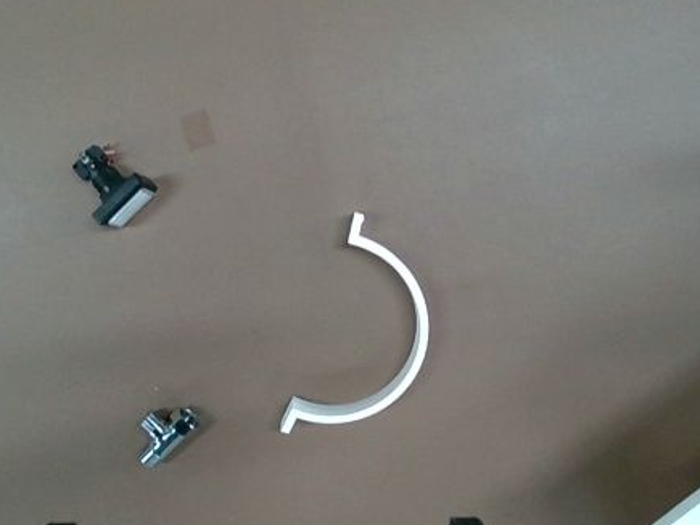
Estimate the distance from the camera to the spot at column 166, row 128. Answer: Approximately 20.1 in.
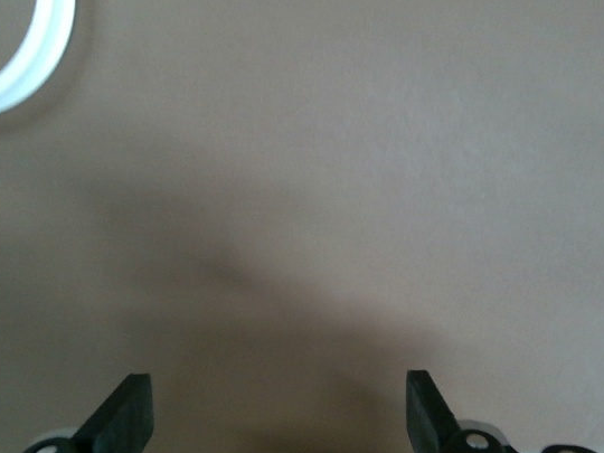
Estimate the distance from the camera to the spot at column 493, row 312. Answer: Approximately 11.4 in.
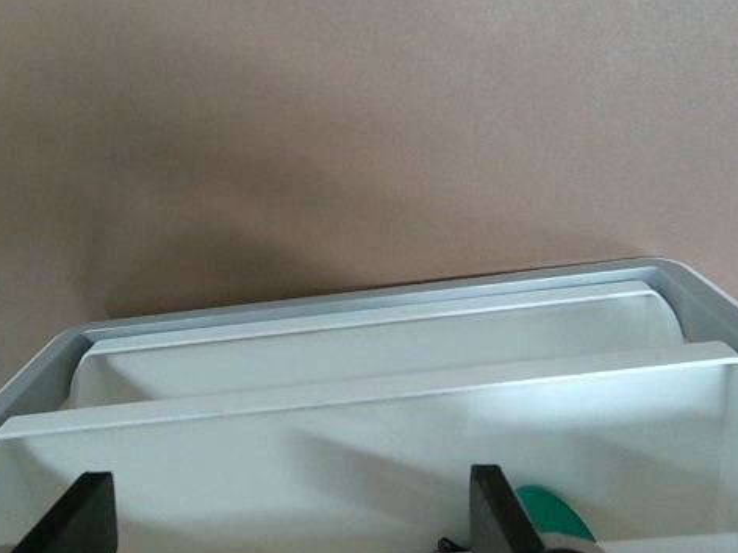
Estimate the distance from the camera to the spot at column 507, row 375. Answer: Approximately 7.7 in.
